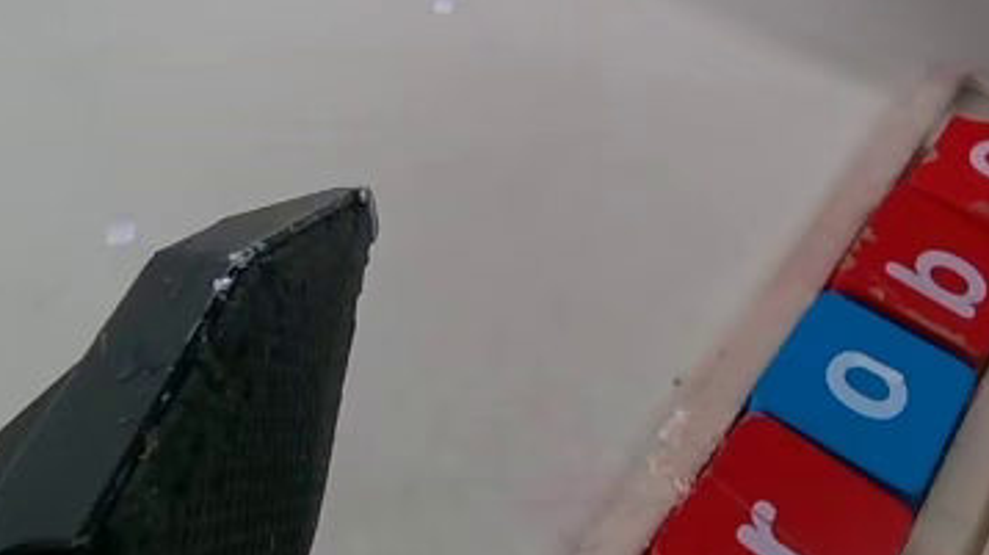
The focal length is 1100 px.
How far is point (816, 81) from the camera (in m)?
0.26
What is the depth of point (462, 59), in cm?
23.6
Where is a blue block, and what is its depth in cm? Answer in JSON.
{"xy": [863, 387], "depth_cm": 18.4}
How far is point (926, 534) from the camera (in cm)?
17.1
